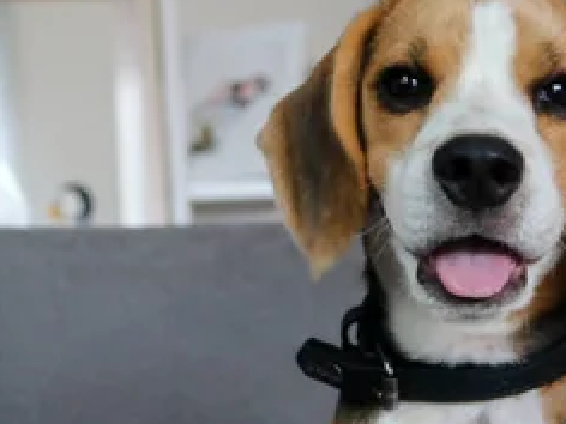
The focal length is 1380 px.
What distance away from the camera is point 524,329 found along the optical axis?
0.78 metres

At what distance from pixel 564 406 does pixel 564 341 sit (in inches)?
1.4

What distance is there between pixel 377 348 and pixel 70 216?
1.80 m

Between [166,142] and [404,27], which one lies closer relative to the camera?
[404,27]

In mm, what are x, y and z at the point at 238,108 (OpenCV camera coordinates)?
(-79, -183, 2469)

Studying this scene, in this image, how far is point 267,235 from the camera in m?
1.19

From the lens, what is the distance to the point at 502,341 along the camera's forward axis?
2.55 ft

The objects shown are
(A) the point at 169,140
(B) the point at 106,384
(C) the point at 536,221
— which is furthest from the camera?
(A) the point at 169,140

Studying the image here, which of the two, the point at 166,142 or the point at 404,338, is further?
the point at 166,142

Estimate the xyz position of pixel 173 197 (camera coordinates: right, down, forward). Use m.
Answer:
(-0.18, -0.02, 2.27)

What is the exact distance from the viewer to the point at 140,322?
1130mm

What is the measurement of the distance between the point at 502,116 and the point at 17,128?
201 cm

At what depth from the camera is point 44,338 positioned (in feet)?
3.66

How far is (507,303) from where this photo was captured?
71cm

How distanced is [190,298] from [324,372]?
0.36m

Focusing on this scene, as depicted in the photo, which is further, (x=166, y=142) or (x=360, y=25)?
(x=166, y=142)

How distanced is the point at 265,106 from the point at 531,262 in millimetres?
1760

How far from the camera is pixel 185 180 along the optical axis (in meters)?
2.27

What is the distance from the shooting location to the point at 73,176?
8.60 feet

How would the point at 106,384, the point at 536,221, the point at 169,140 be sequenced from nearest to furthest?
the point at 536,221 → the point at 106,384 → the point at 169,140

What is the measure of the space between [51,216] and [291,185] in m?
1.85

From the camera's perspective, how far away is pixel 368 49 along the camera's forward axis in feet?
2.64

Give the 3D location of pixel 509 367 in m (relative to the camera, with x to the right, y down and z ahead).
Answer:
(0.12, 0.08, 0.75)
